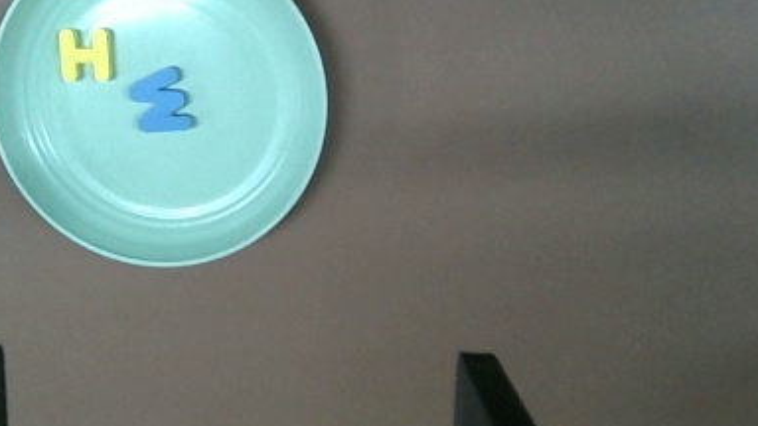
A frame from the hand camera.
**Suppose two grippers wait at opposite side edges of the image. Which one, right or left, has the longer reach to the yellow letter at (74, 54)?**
right

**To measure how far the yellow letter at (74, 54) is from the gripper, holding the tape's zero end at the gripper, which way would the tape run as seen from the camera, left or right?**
left

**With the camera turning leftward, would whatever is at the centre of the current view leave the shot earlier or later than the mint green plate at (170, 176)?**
earlier

